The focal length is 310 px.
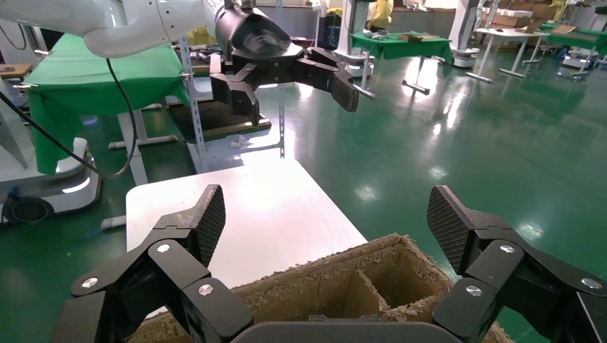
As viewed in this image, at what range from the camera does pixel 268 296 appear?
402 mm

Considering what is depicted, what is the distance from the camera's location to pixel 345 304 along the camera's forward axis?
47.4cm

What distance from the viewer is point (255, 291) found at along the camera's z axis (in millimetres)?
392

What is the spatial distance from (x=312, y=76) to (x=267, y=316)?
31.2cm

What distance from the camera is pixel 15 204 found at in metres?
1.72

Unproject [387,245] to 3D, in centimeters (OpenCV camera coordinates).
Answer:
(12.3, 10.6, 46.7)

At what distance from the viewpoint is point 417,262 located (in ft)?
1.48

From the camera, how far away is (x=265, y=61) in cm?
31.6

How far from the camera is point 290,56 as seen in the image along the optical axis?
0.32m

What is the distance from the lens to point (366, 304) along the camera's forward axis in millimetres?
436

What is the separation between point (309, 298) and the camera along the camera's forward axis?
43.6 cm

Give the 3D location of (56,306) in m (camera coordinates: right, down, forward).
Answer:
(-1.119, 0.591, 1.391)

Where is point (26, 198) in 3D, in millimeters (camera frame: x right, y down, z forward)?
(-1564, 131, 1730)

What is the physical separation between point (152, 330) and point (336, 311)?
0.26 m
